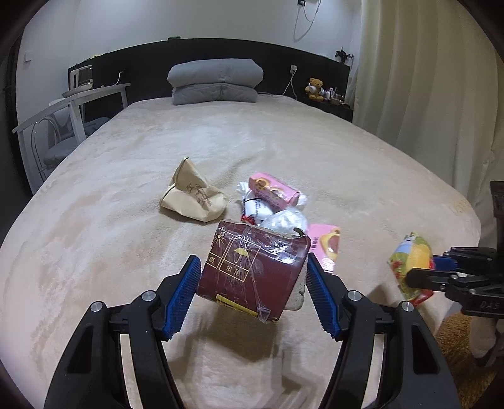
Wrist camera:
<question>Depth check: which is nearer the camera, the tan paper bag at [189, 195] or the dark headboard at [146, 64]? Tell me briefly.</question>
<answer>That's the tan paper bag.</answer>
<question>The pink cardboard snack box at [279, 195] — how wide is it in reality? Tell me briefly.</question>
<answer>Around 3.1 centimeters, I'd say.</answer>
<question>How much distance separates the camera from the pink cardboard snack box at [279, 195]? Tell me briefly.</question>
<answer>The depth is 22.9 centimeters.</answer>
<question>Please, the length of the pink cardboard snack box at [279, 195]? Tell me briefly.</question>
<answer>I'd put the pink cardboard snack box at [279, 195] at 6.8 centimeters.</answer>
